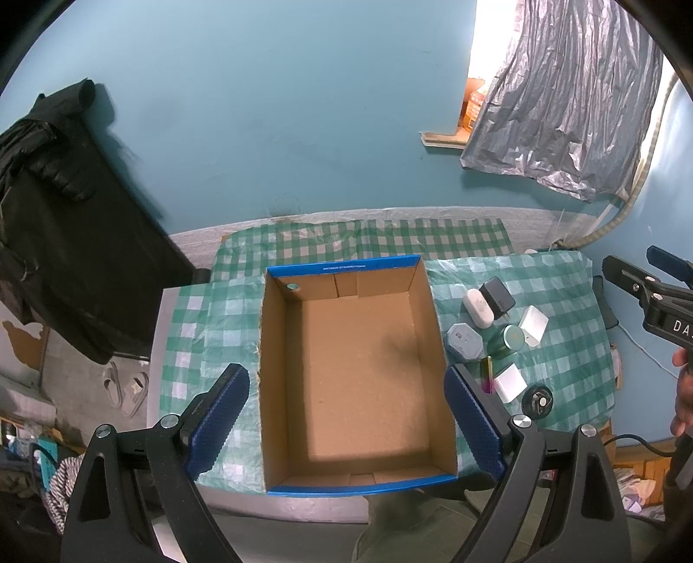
Order the spot at column 270, row 483 and the spot at column 291, row 176 by distance to the camera: which is closest? -> The spot at column 270, row 483
Order the spot at column 361, row 395 and the spot at column 210, row 246 by distance to the camera: which is closest? -> The spot at column 361, row 395
Order the spot at column 283, row 77 and the spot at column 464, row 230 by distance to the camera: which is closest? -> The spot at column 283, row 77
Tell me the distance between the camera and the spot at column 235, row 501. -> Approx. 77.5 cm
Could you work out the distance between the spot at column 283, row 77 and the spot at column 464, row 230? -> Approx. 80.4 cm
